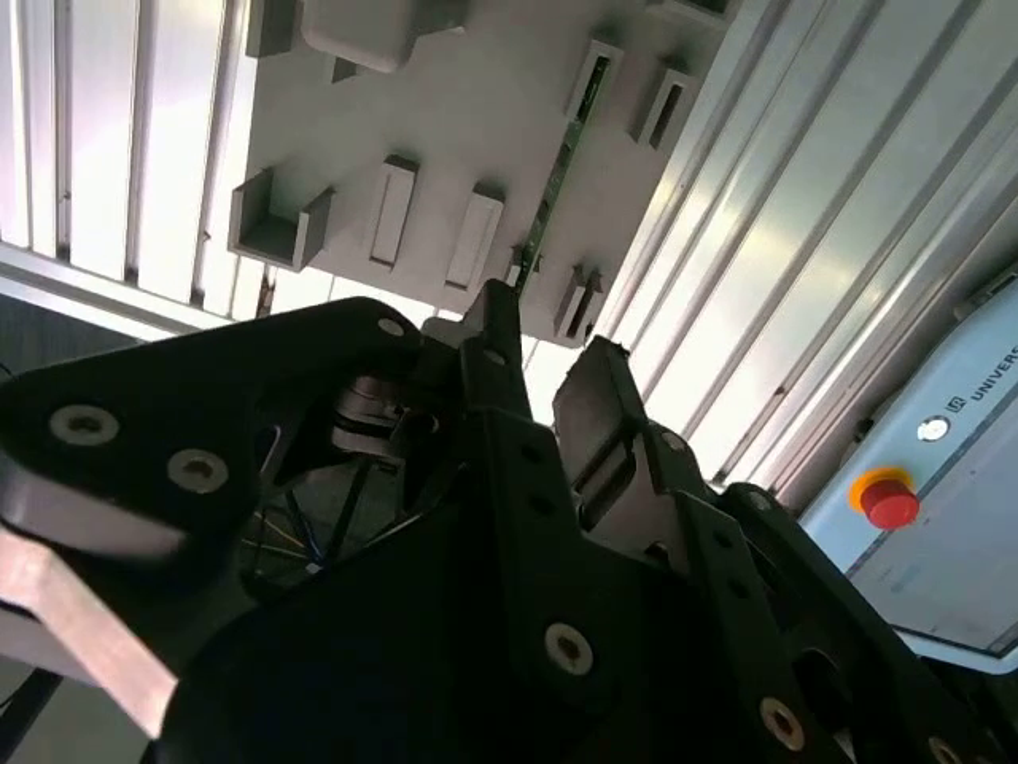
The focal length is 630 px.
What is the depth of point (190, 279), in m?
0.373
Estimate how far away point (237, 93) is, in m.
0.318
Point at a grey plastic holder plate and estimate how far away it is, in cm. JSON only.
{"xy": [471, 112], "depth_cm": 31.0}
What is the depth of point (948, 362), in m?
0.334
